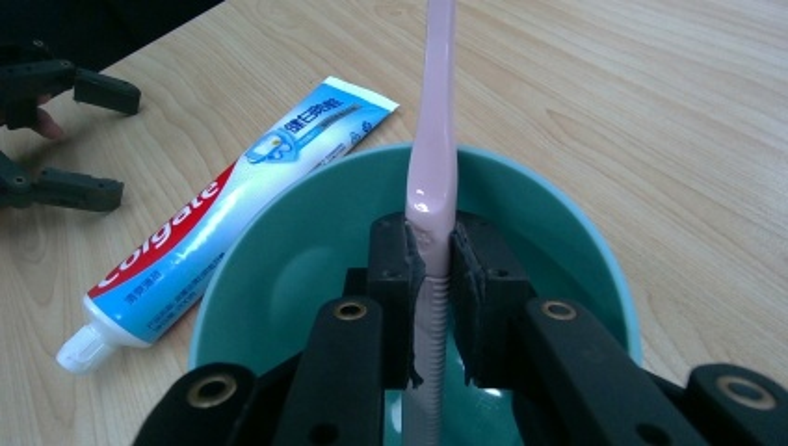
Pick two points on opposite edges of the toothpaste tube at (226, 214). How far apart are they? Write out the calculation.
Real size ≈ 20.9 cm
Edges: (68, 368), (358, 88)
Size in pixels = √((358 − 68)² + (368 − 88)²) = 403 px
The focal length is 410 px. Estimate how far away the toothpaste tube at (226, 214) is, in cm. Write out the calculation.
Distance = focal length × real size / size in pixels = 410 × 20.9 / 403 = 21.3 cm
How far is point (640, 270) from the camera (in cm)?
17.3
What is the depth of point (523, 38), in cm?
26.9
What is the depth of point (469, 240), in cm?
8.5
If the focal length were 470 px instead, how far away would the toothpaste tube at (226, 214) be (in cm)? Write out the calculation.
Distance = focal length × real size / size in pixels = 470 × 20.9 / 403 = 24.4 cm
